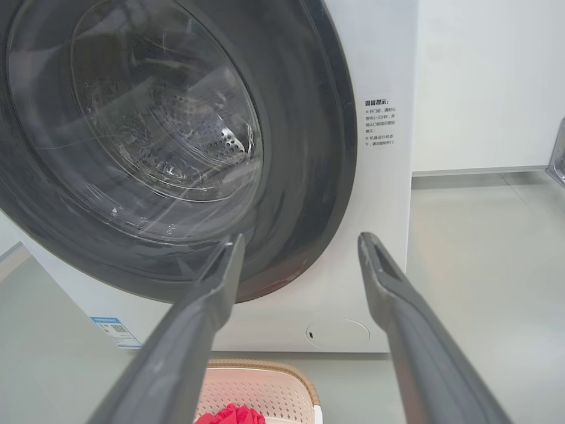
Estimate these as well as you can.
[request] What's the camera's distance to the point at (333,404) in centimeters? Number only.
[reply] 48.2
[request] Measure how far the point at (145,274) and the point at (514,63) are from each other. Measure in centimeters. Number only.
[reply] 95.4
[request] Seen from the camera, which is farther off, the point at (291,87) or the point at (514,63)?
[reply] point at (514,63)
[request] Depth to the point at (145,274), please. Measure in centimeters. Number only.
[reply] 43.1
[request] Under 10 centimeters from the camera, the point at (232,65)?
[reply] Nope
